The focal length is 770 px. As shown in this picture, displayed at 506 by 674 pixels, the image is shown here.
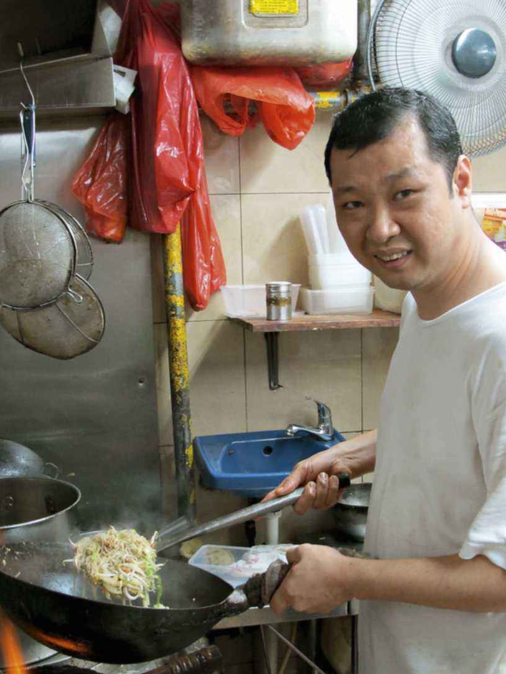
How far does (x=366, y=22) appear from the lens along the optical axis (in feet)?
10.3

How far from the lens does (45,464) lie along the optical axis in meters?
2.73

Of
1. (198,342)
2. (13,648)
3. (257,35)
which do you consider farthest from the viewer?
(198,342)

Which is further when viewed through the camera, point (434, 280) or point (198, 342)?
point (198, 342)

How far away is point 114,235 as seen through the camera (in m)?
2.95

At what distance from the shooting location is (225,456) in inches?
122

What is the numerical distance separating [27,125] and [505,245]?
6.09 ft

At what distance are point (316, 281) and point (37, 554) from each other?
1.81 m

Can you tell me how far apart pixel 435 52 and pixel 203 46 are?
3.11ft

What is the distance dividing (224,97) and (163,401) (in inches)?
47.7

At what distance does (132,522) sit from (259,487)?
64cm

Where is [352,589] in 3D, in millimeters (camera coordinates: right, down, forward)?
(185, 471, 1420)

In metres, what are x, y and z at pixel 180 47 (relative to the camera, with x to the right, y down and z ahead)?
(-0.26, -1.04, 2.83)

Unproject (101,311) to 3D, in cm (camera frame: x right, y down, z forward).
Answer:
(-51, -8, 258)

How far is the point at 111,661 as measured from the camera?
1.44 m

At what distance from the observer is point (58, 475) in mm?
2982

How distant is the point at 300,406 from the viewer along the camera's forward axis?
3372mm

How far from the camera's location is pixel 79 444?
120 inches

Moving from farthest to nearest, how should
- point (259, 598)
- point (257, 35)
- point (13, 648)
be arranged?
point (257, 35) > point (13, 648) > point (259, 598)

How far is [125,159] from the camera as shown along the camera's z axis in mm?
2947

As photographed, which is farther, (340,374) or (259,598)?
(340,374)

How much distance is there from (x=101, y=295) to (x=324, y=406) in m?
1.00

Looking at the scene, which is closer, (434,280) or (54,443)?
(434,280)
